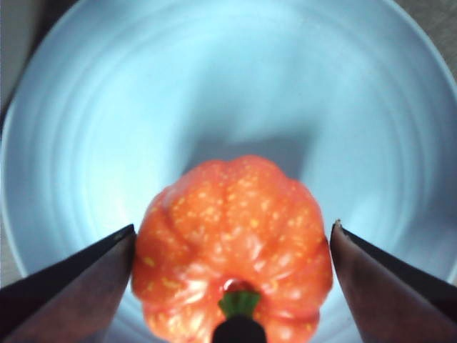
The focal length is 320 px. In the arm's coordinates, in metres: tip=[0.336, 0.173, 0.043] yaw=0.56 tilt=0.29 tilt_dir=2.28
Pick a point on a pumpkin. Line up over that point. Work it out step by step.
Pumpkin: pixel (232, 242)
Spot straight below the gripper: (233, 232)
Offset right in the image ≈ 0.000 m
Offset up in the image ≈ 0.004 m
Image right, in the arm's axes = (cos(yaw), sin(yaw)) = (cos(0.56), sin(0.56)) = (0.847, 0.531)
Image up, in the arm's axes = (-sin(yaw), cos(yaw)) = (-0.531, 0.847)
Move = offset right · image right + offset up · image up = 0.000 · (0.847, 0.531) + 0.004 · (-0.531, 0.847) = (-0.002, 0.003) m
Goal = tip + move = (0.336, 0.173) + (-0.002, 0.003) = (0.334, 0.176) m
Length of the move = √((-0.002)² + 0.003²) = 0.004 m
Lined up to begin with (within 0.02 m)? 0.004 < 0.02, so yes
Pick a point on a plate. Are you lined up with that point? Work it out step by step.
Plate: pixel (107, 107)
Spot straight below the gripper: (233, 232)
Offset right in the image ≈ -0.061 m
Offset up in the image ≈ 0.053 m
Image right, in the arm's axes = (cos(yaw), sin(yaw)) = (cos(0.56), sin(0.56)) = (0.847, 0.531)
Image up, in the arm's axes = (-sin(yaw), cos(yaw)) = (-0.531, 0.847)
Move = offset right · image right + offset up · image up = -0.061 · (0.847, 0.531) + 0.053 · (-0.531, 0.847) = (-0.080, 0.012) m
Goal = tip + move = (0.336, 0.173) + (-0.080, 0.012) = (0.256, 0.185) m
Length of the move = √((-0.080)² + 0.012²) = 0.081 m
Lined up (within 0.02 m)? 0.081 ≥ 0.02, so no
